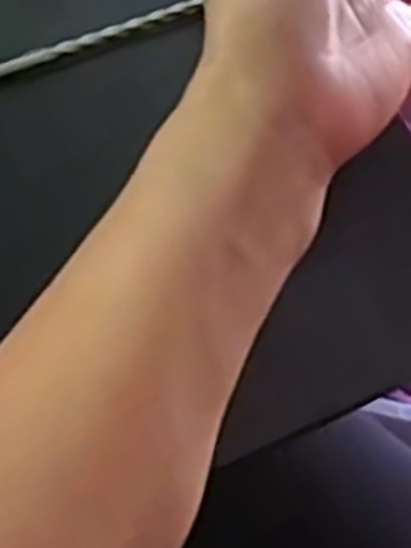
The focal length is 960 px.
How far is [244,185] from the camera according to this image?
290 mm

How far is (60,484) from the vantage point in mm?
261

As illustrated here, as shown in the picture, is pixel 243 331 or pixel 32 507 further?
pixel 243 331

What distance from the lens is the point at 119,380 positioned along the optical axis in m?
0.269

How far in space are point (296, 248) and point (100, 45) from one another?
0.434 ft

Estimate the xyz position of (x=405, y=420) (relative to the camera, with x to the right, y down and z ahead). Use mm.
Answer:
(140, 101, 702)

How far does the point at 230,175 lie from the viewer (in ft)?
0.945

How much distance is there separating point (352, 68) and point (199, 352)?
0.349 feet

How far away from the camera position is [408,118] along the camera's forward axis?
86.7cm

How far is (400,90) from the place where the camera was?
0.327 meters

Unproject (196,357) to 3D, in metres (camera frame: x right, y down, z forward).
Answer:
(-0.003, 0.024, 0.286)

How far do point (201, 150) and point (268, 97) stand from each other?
2.6 centimetres

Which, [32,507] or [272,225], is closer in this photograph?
[32,507]

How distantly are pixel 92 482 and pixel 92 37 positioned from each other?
189 millimetres

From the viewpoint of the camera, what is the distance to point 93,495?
266mm

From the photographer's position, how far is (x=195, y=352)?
0.285m

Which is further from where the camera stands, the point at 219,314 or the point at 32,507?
the point at 219,314

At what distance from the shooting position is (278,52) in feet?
0.946

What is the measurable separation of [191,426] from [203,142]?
8.4cm

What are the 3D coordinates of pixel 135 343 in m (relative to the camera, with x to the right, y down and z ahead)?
(-0.019, 0.019, 0.271)

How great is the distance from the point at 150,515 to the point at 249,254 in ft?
0.261
